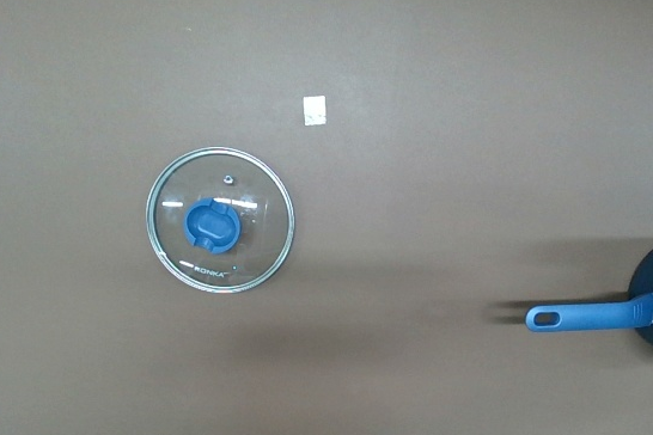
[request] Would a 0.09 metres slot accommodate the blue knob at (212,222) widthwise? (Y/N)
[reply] Y
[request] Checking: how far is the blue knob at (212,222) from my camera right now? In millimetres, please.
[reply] 502 millimetres
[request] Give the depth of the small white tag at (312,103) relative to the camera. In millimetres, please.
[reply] 522 millimetres
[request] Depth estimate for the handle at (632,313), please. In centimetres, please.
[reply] 51.5 centimetres
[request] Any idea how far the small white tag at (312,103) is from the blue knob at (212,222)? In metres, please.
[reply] 0.176 metres
